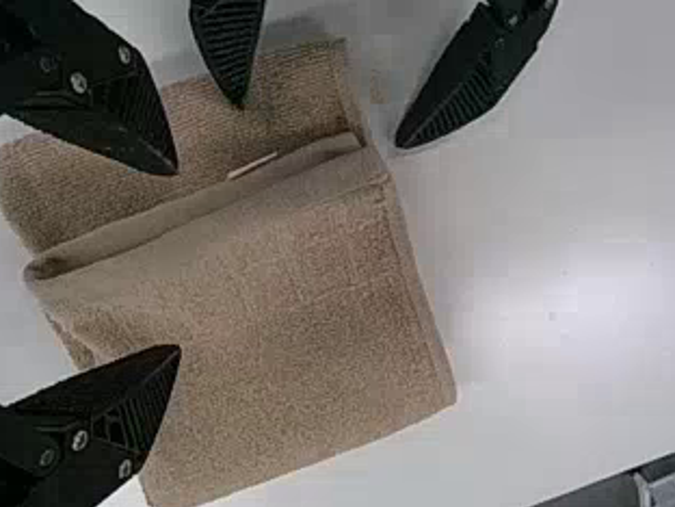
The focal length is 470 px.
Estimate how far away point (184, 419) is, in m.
0.255
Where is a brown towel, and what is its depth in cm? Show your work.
Position in the image: (258, 274)
Endpoints: (62, 339), (404, 228)
Size in the image = sqrt((404 - 62)^2 + (339 - 228)^2) = 360 px
Physical size: about 19.0 cm
Distance from the camera = focal length * physical size / size in the image = 470 * 19.0 / 360 = 24.8 cm
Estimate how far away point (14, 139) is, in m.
0.236
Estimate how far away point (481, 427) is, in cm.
35.2
